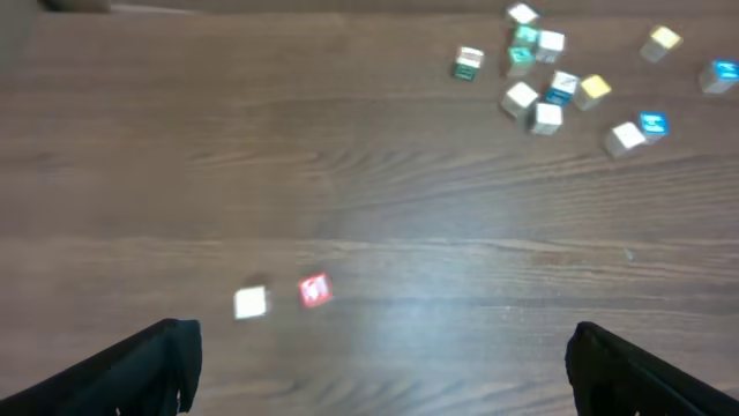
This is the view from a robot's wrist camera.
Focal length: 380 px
Operator: In the left-right direction, how far is the cream-white cube at pixel (x=251, y=303) from the fingers?
Robot: Left: 5.2 inches
Operator: In the left-right direction, how far is the red-marked cube at pixel (x=314, y=290) from the fingers?
Robot: Left: 2.4 inches
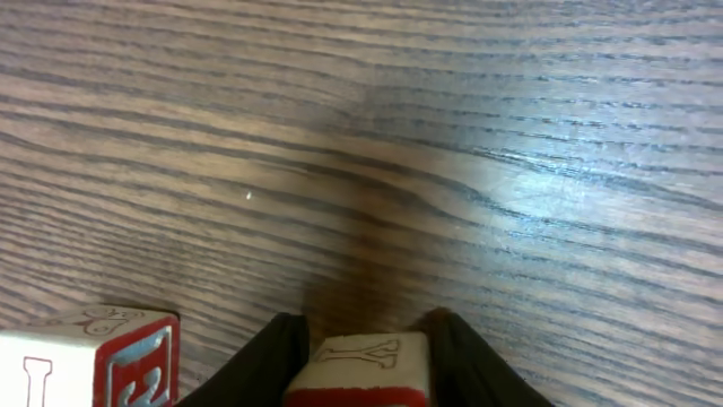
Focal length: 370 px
Operator: In the left-right direction, how far is the red-and-blue-edged letter cube at pixel (x=92, y=362) from the fingers?
Robot: Left: 2.4 inches
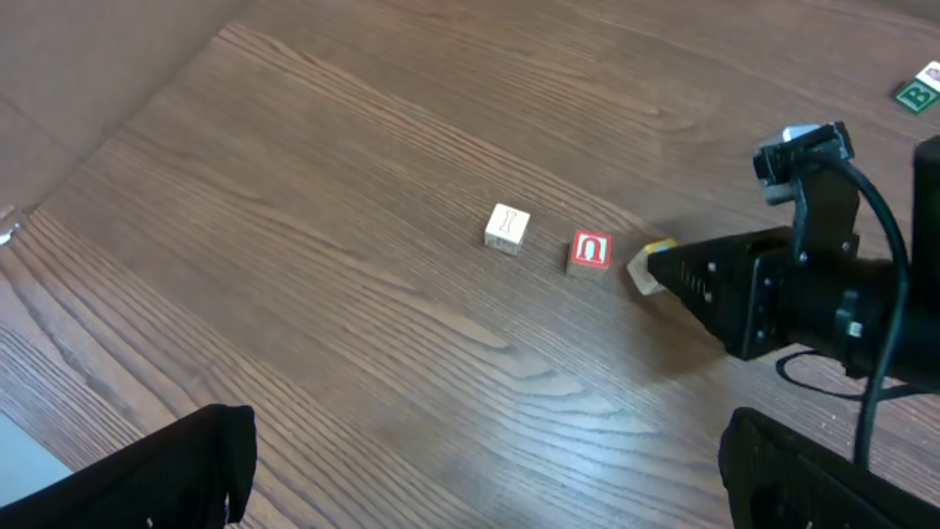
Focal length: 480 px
Operator: In the left-right direction, how far is the yellow block at pixel (x=642, y=272) from the fingers?
Robot: Right: 5.5 inches
